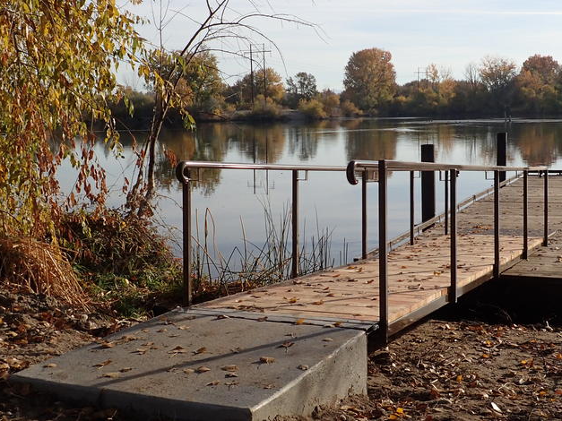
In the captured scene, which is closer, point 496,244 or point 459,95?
point 496,244

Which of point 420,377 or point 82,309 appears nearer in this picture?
point 420,377

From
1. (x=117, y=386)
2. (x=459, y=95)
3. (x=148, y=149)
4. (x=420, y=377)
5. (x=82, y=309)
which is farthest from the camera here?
(x=459, y=95)

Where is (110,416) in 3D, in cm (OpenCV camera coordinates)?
(-62, 76, 307)

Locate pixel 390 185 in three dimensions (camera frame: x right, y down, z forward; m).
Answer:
(2.79, -0.63, 20.83)

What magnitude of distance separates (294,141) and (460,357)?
30.1 metres

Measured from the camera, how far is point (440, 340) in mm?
5730

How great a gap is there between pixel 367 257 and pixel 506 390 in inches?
110

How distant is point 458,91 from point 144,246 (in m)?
59.7

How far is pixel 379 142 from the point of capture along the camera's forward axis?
108 ft

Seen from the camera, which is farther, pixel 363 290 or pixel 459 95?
pixel 459 95

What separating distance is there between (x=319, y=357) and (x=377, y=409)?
1.46ft

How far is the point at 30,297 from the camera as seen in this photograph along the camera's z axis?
17.7 ft

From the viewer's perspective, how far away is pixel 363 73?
2864 inches

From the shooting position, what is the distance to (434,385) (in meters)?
4.42

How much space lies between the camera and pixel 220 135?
4099 centimetres

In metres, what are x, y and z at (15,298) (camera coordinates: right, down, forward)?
(-1.66, 0.55, 5.27)

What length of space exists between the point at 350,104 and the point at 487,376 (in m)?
61.3

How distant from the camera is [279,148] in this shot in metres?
30.5

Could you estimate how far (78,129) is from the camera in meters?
6.03

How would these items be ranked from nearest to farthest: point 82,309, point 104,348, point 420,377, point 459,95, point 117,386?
point 117,386 < point 104,348 < point 420,377 < point 82,309 < point 459,95

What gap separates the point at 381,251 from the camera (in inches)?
163

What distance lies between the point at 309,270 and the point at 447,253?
185 centimetres
